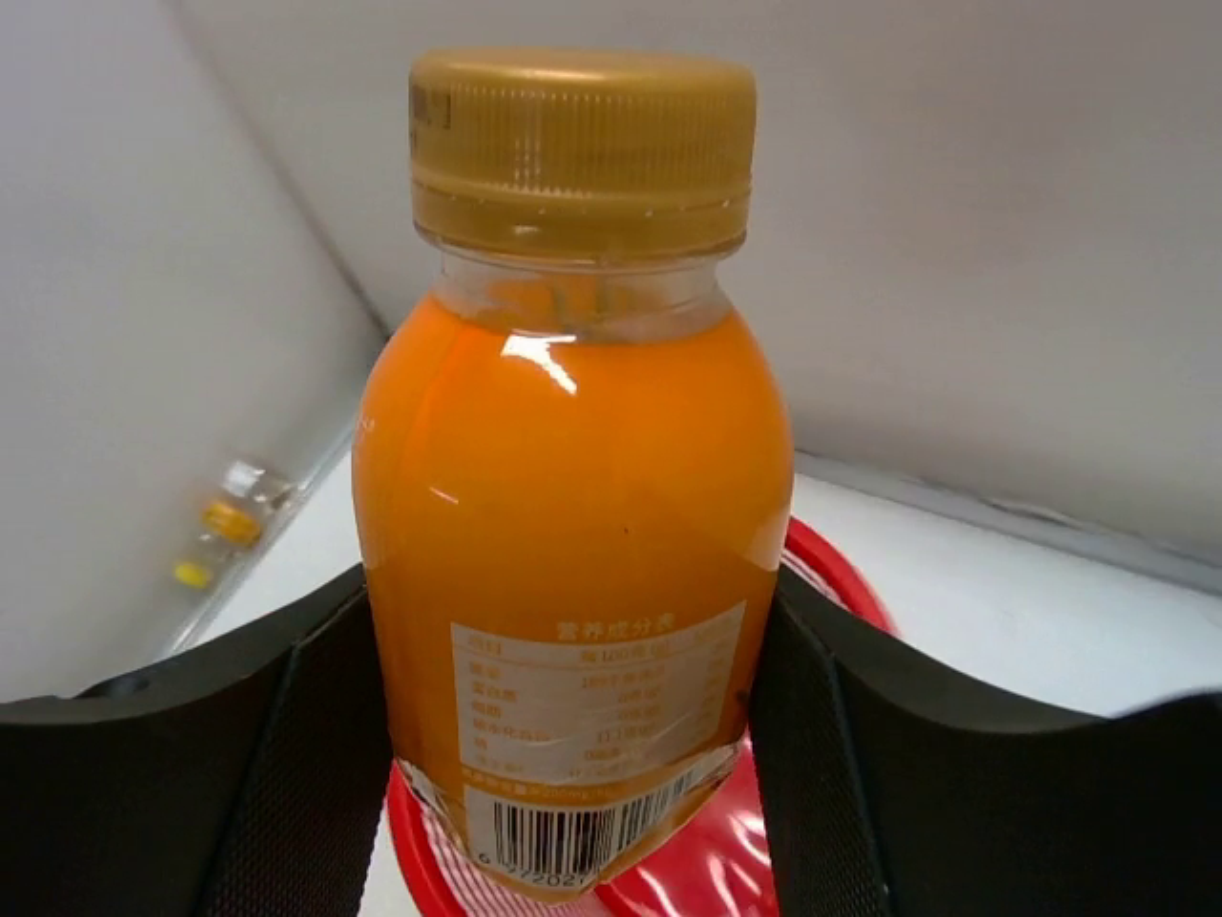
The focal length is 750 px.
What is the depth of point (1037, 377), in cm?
47.7
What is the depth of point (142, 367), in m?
0.680
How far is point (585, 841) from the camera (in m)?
0.118
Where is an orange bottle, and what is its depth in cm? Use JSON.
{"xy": [573, 535], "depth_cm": 8.8}
